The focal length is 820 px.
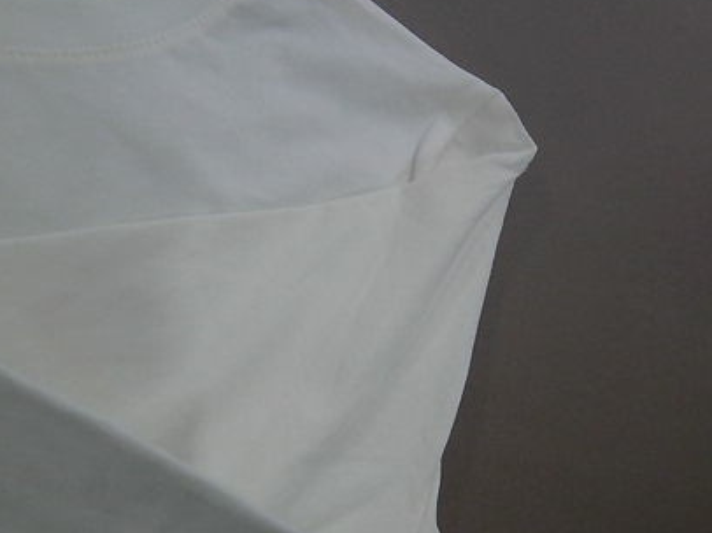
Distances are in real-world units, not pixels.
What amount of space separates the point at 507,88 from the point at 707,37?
0.146m

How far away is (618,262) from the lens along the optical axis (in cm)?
37.2

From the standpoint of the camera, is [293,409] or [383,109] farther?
[383,109]

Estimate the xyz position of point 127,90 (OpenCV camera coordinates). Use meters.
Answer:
(-0.080, -0.062, 0.297)

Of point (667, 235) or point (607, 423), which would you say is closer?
point (607, 423)

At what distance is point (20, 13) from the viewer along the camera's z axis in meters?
0.289

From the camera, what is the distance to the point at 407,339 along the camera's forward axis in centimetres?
31.6

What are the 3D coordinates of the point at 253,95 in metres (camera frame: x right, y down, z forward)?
(-0.039, -0.065, 0.317)

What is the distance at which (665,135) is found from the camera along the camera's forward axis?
406 mm

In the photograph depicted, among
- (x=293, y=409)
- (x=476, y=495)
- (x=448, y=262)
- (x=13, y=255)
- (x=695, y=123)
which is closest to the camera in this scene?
(x=13, y=255)

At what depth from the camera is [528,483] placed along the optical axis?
0.322m

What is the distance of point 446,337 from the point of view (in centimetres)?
32.3

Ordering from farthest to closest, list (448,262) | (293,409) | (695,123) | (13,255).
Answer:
(695,123)
(448,262)
(293,409)
(13,255)

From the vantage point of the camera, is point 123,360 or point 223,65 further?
point 223,65

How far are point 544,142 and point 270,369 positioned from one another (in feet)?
0.557

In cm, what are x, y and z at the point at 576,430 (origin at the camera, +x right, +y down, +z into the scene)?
(9.3, 6.9, 33.8)

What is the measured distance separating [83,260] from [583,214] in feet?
0.711

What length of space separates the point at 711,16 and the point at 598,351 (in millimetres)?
215

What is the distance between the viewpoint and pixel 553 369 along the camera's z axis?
342 millimetres

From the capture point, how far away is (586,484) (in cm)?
33.3

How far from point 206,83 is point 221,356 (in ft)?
0.337

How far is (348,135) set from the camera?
1.079 ft

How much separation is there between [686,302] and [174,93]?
25.0cm
